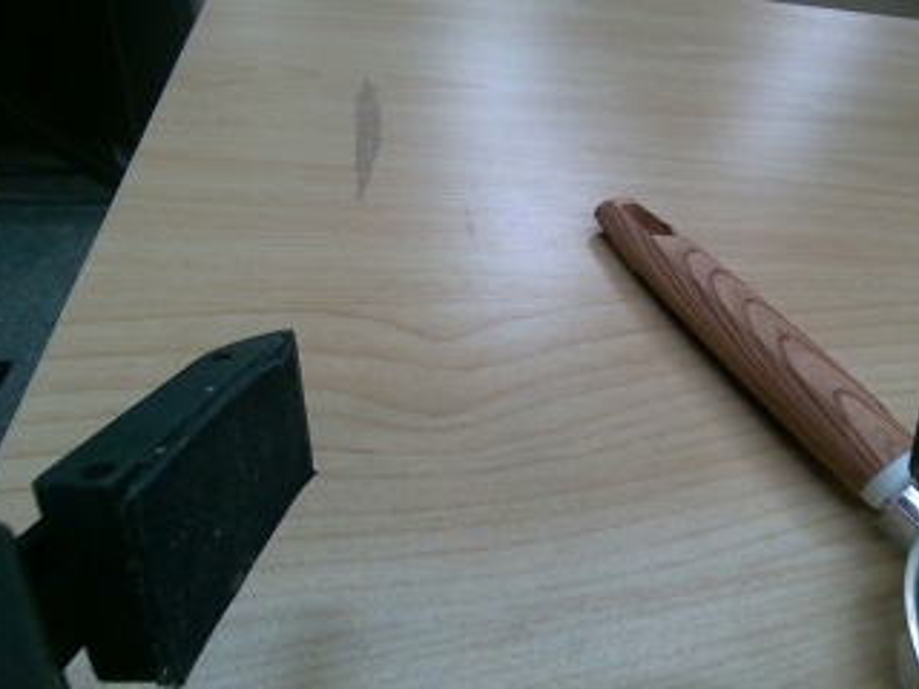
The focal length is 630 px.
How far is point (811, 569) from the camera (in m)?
0.136
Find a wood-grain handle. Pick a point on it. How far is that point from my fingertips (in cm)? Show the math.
Where the fingertips would meet: at (601, 355), depth ≈ 11.2 cm
Wood-grain handle: at (805, 388), depth ≈ 15.1 cm
Ahead = object depth - fingertip depth = 15.1 - 11.2 = 3.9 cm
Right of the fingertips ≈ 5.3 cm
Down from the fingertips ≈ 0.9 cm
Total distance = √(ahead² + right² + down²) = √(3.9² + 5.3² + 0.9²) = 6.6 cm
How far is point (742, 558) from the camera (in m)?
0.135
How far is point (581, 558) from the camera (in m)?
0.130
